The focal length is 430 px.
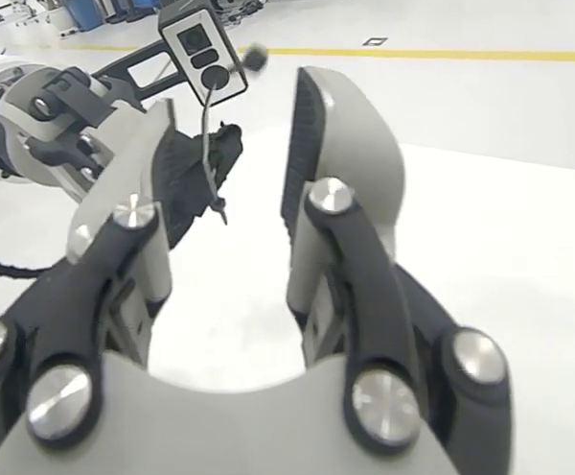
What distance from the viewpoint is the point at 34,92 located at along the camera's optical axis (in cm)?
16.9

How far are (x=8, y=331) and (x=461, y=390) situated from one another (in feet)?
0.226

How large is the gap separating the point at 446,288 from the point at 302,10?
3499 millimetres

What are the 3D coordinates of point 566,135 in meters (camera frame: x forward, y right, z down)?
(1.608, 0.968, -0.376)

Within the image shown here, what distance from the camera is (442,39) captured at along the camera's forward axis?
2.337m

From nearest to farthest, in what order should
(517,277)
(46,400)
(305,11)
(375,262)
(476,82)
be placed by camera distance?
(46,400), (375,262), (517,277), (476,82), (305,11)

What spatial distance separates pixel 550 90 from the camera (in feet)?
5.931

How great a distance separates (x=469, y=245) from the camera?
18.11 inches

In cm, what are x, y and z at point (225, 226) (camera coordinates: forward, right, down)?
(54.3, -7.8, -1.7)

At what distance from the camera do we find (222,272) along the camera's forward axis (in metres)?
0.491

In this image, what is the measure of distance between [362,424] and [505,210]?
472 millimetres

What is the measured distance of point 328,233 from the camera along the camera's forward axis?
0.086m

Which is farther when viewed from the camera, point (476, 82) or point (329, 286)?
point (476, 82)

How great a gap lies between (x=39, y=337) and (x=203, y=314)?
391 mm

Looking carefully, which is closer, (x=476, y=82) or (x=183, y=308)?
(x=183, y=308)

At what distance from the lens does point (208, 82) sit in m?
0.245

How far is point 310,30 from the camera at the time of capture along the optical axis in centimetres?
294.5

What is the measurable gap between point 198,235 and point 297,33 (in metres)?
2.891

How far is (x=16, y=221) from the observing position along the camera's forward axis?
1979 mm

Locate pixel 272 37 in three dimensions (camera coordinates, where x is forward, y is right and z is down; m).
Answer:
(3.028, -0.103, -1.509)

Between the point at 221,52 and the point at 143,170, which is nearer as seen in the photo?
the point at 143,170

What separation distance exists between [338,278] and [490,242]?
0.416 meters

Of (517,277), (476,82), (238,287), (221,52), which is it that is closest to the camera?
(221,52)
